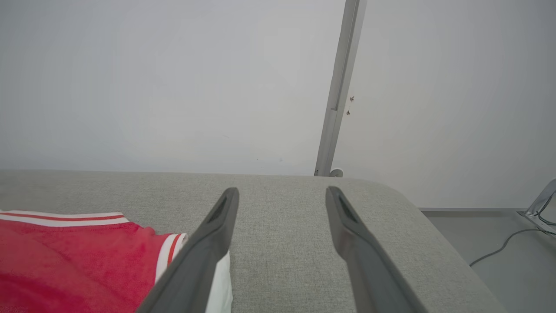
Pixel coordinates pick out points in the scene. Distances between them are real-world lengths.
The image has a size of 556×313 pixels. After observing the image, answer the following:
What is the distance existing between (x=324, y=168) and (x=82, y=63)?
642 mm

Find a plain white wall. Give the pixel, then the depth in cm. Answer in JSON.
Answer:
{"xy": [152, 86], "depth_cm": 47.7}

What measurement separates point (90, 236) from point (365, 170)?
26.51 inches

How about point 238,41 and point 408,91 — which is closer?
point 238,41

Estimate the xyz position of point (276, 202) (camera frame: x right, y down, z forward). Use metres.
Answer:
(-0.001, 0.075, 0.344)

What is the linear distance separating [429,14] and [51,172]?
86.1 cm

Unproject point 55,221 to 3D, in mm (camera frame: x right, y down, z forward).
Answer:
(-270, 80, 247)

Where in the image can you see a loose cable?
(500, 249)

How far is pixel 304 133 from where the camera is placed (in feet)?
1.908

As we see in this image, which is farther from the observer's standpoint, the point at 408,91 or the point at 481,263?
the point at 481,263

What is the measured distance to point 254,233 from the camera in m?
0.281

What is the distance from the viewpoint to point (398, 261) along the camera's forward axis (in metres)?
0.266

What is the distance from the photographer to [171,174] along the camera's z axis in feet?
1.279

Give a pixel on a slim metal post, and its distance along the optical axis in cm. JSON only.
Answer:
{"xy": [339, 86], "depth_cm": 54.1}

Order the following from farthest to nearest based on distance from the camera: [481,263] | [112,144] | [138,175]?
[481,263]
[112,144]
[138,175]

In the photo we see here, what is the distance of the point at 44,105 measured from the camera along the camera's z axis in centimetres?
46.6

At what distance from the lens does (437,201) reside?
78.3 centimetres

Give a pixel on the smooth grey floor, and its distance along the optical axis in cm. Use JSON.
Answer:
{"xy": [469, 230], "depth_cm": 80.8}

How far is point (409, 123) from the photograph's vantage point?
0.619 metres

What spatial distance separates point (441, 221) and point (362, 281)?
3.410ft

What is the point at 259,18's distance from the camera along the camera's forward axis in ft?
1.423
